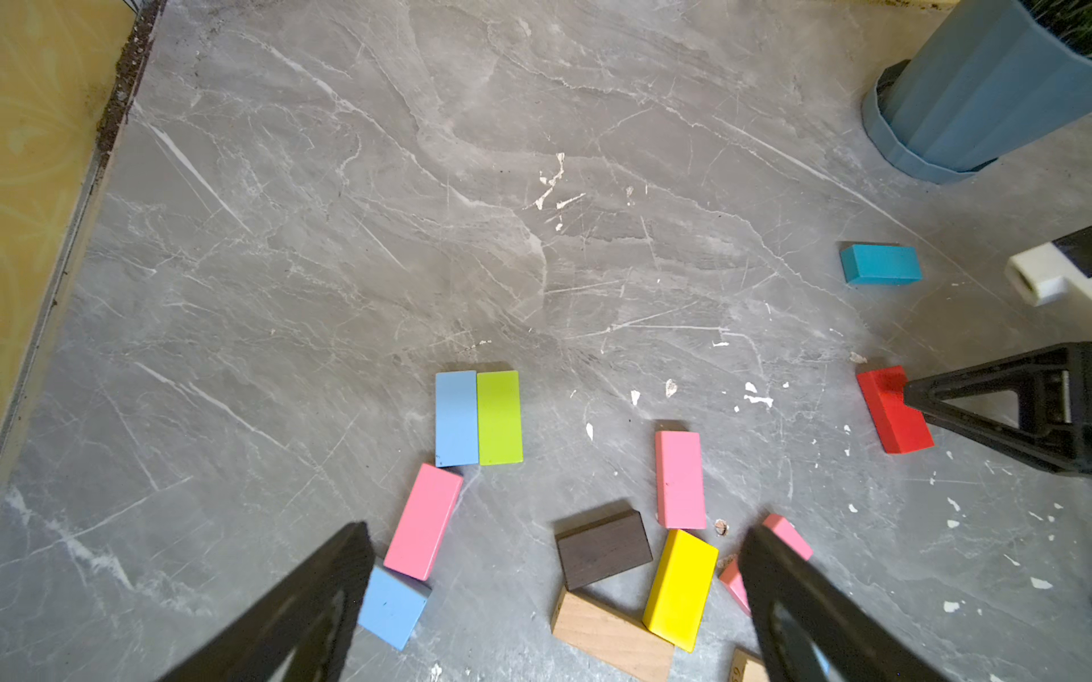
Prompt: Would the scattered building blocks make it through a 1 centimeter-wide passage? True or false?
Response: false

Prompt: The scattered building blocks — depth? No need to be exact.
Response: around 25 centimeters

